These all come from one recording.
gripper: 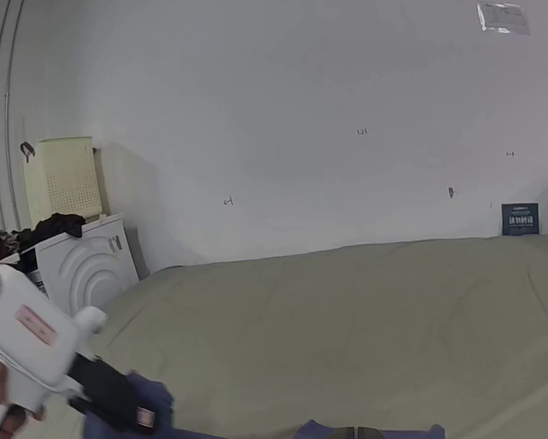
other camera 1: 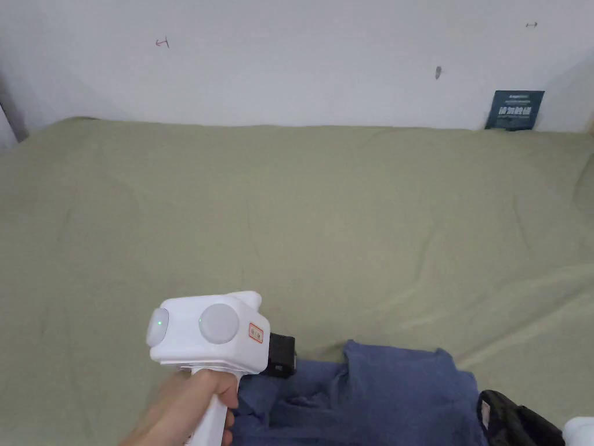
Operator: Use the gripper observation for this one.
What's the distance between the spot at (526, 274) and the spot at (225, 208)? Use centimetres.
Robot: 124 cm
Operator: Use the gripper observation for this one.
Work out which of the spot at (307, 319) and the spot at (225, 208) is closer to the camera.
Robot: The spot at (307, 319)
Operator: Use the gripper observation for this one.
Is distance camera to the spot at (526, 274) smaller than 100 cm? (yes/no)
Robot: Yes
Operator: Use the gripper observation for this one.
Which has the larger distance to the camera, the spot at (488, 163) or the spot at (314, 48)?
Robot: The spot at (314, 48)
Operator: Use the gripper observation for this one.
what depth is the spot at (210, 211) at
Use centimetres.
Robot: 150 cm
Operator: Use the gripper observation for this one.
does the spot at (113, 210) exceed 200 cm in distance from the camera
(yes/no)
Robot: No
